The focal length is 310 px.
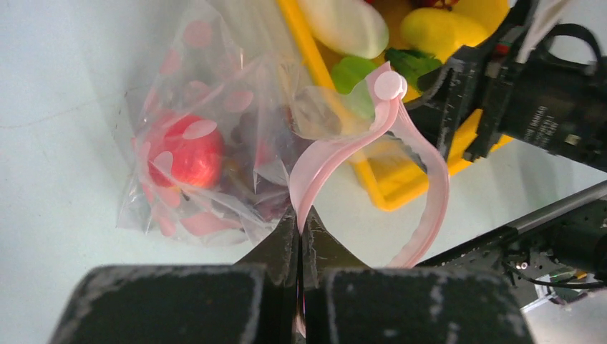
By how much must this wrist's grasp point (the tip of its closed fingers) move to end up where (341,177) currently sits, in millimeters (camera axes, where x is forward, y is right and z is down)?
(234, 46, -13)

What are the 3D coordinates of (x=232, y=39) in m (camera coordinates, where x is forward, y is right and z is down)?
(0.340, -0.081, -0.147)

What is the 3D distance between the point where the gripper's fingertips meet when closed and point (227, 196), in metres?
0.172

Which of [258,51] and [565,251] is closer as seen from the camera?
[258,51]

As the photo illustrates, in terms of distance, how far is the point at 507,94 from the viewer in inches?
7.66

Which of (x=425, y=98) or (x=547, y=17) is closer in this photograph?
(x=547, y=17)

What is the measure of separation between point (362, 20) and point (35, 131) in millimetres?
348

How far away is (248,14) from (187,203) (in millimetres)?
217

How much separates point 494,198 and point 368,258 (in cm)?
20.9

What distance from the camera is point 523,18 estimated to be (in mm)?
219

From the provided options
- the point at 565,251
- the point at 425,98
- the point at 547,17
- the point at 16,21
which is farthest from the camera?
the point at 565,251

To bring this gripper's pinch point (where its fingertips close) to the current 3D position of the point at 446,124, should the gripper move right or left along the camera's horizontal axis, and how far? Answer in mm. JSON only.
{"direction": "right", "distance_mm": 100}

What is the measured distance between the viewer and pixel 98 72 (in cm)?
31.2

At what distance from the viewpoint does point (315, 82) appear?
13.83 inches

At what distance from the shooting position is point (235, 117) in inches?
13.23

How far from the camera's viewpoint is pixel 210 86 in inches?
13.16

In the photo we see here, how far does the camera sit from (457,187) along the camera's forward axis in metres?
0.426

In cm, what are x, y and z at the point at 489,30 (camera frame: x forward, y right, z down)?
(36.5, 22.1, -17.0)

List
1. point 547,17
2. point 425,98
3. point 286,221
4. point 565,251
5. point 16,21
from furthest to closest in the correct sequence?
point 565,251 > point 16,21 > point 425,98 > point 547,17 > point 286,221

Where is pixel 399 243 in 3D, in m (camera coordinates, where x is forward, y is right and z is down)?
(0.410, 0.125, 0.094)

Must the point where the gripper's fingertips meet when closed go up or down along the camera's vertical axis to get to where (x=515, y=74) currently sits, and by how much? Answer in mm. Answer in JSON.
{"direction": "up", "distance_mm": 79}

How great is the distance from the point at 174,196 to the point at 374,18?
0.273 m

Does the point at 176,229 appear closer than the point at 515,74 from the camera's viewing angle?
No

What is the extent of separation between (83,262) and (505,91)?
409mm

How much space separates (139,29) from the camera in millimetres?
318

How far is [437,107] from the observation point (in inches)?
9.06

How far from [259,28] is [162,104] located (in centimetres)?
13.7
